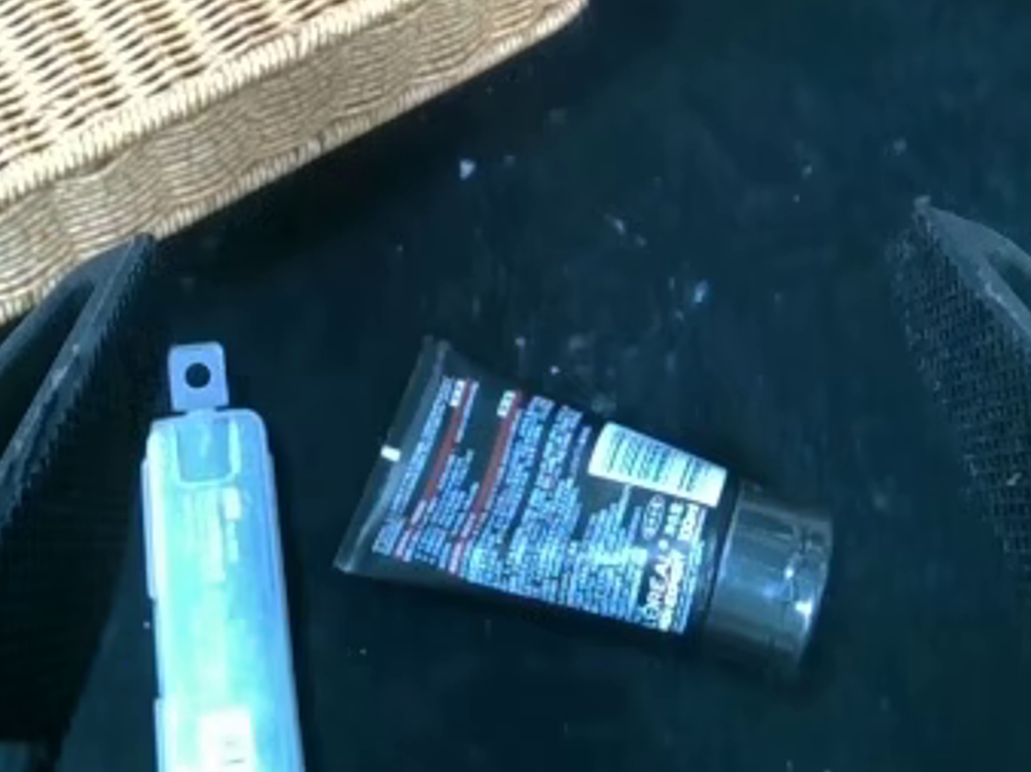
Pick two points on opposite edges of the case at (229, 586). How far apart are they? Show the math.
Physical size ≈ 3.7 cm
Edge pixels: (147, 593), (284, 582)
Size in pixels = √((284 − 147)² + (593 − 582)²) = 137 px
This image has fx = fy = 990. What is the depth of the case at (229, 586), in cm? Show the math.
Depth = focal length × physical size / size in pixels = 990 × 3.7 / 137 = 26.7 cm
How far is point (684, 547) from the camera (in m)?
0.257
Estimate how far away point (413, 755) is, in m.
0.269
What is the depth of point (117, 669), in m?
0.270
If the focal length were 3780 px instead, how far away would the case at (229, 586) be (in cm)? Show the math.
Depth = focal length × physical size / size in pixels = 3780 × 3.7 / 137 = 102.1 cm
